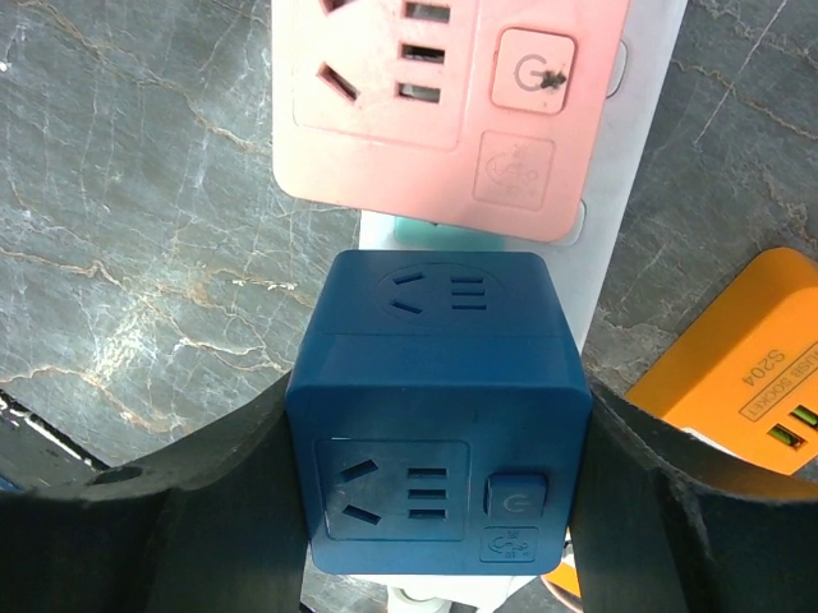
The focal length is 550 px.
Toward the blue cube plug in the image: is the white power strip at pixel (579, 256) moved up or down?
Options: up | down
down
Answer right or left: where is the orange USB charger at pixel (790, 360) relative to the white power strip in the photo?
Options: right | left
right
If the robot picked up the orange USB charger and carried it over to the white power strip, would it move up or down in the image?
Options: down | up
up
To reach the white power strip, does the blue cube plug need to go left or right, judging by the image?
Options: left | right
right
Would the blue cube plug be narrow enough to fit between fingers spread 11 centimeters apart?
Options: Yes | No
Yes
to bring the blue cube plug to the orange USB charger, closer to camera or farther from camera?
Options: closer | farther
farther
